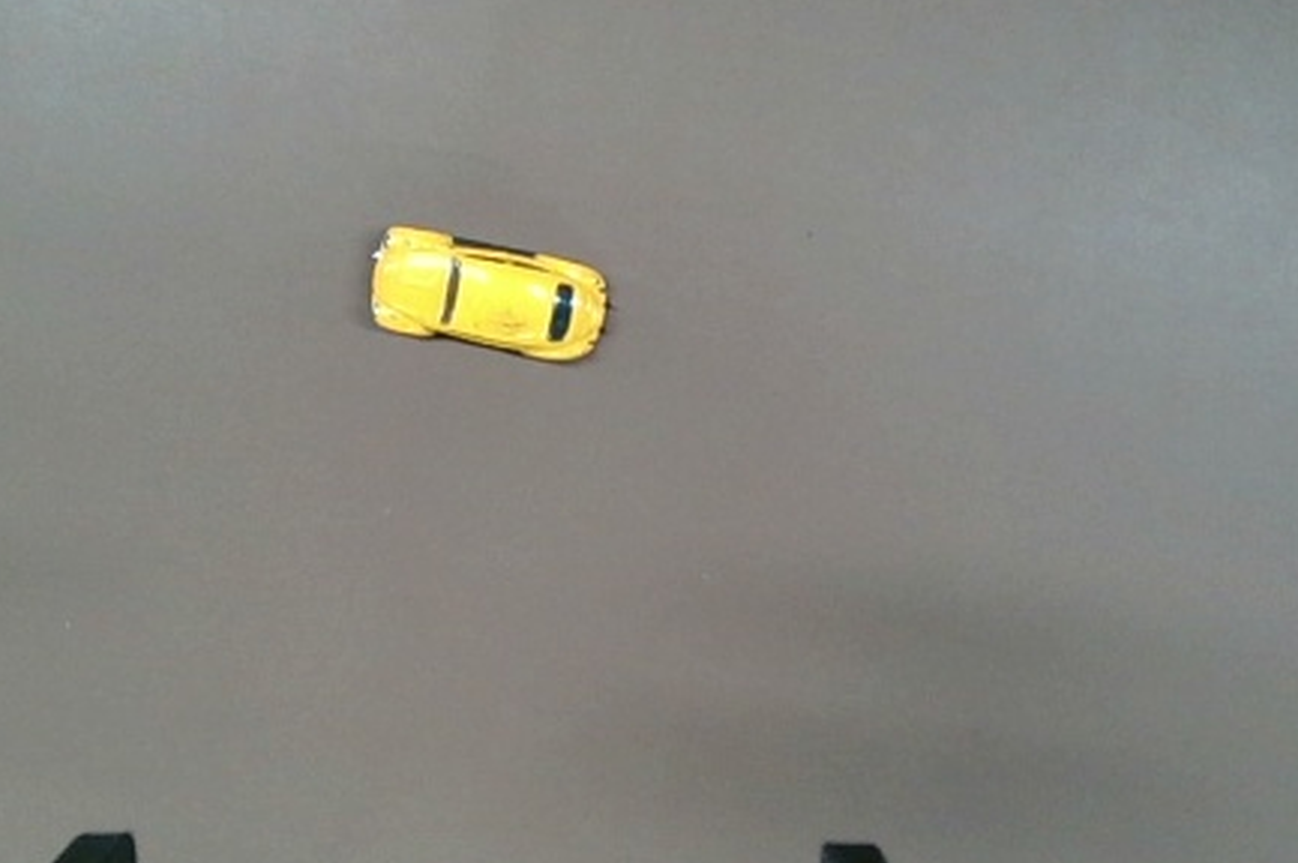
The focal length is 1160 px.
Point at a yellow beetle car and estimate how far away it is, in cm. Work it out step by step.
Location: (442, 283)
Edges: (372, 274), (605, 316)
Size in the image = sqrt((605 - 372)**2 + (316 - 274)**2) = 237 px
Physical size ~ 10.6 cm
Distance from the camera = focal length * physical size / size in the image = 1160 * 10.6 / 237 = 51.9 cm
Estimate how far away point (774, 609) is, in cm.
57.2
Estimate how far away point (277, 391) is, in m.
0.553
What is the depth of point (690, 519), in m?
0.565
